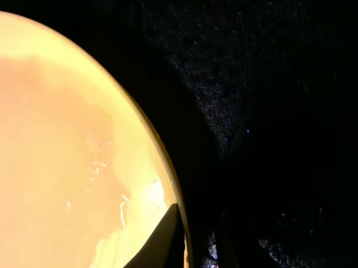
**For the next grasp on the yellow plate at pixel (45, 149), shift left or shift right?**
left

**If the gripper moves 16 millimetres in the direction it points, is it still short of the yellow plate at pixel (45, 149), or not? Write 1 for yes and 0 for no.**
1

